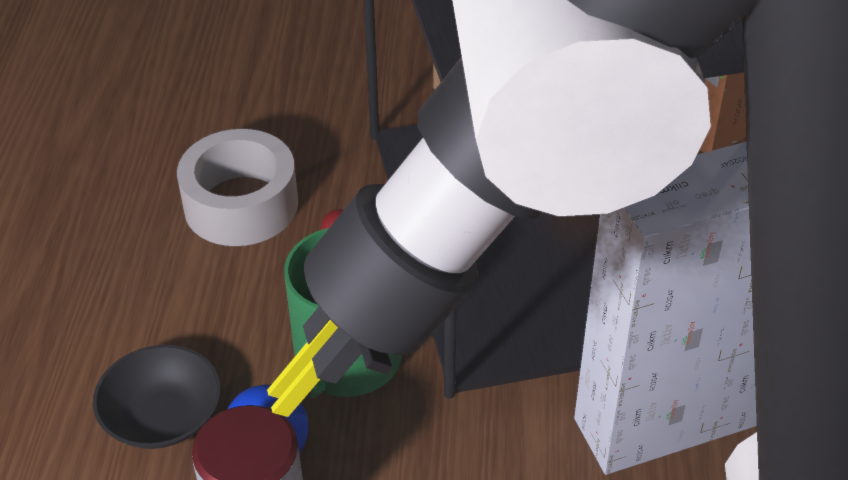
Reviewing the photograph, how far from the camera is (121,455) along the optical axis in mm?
1047

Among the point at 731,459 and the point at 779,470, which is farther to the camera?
the point at 731,459

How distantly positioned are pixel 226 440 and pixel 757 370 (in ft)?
1.247

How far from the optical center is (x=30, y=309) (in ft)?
3.787

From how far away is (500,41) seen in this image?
0.567 meters

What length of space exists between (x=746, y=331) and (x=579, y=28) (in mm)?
473

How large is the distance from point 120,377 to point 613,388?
404mm

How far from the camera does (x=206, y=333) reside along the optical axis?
1.134 meters

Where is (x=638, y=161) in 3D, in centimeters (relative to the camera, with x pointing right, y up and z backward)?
(9.6, 3.5, -58.9)

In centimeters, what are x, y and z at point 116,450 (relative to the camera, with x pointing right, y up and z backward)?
(-24.5, -16.8, -105.1)

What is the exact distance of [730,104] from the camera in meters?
1.245

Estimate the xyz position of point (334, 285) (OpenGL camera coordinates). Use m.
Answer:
(-0.044, -0.022, -0.650)

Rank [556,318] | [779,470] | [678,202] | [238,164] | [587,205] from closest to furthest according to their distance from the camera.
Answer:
[587,205]
[779,470]
[678,202]
[556,318]
[238,164]

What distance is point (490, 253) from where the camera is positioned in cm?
118.6

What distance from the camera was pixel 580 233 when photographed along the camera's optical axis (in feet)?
3.945

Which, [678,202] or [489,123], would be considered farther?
[678,202]

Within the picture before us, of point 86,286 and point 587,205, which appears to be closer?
point 587,205

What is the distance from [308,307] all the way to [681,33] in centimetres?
53.1

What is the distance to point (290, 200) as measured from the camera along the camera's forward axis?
1.211 m

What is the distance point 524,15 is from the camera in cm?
56.3

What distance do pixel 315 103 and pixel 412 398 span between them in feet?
1.272

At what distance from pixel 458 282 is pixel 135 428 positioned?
496 mm

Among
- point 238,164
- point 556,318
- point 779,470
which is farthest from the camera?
point 238,164
